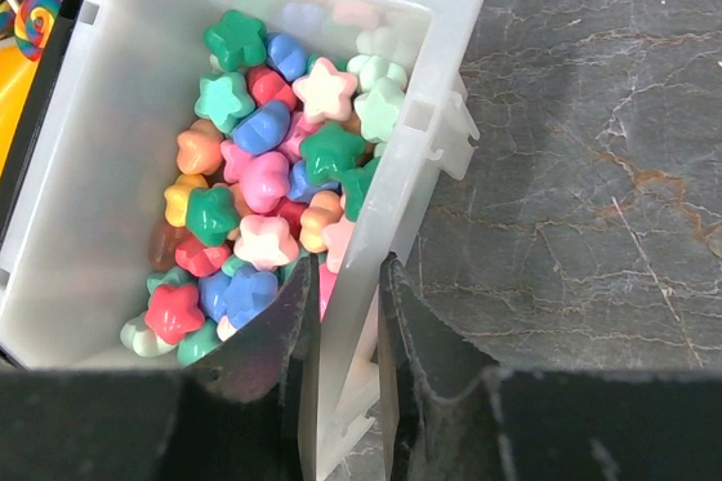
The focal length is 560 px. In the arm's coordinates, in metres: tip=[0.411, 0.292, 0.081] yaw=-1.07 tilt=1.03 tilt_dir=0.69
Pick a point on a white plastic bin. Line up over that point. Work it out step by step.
White plastic bin: at (116, 155)
Where the gripper would land: (352, 269)
Error right in the picture: about -0.092 m
Error up in the picture: about 0.040 m
Picture right, in the arm's axes = (cos(yaw), sin(yaw)) = (cos(-1.07), sin(-1.07)) = (0.480, -0.877)
Picture up, in the arm's axes = (-sin(yaw), cos(yaw)) = (0.877, 0.480)
Move = error right * picture right + error up * picture up = -0.092 * (0.480, -0.877) + 0.040 * (0.877, 0.480) = (-0.009, 0.100) m
Target = tip + move = (0.411, 0.292) + (-0.009, 0.100) = (0.402, 0.392) m
Distance to move = sqrt((-0.009)^2 + 0.100^2) = 0.100 m
Lined up before moving (within 0.02 m)? 0.100 >= 0.02, so no
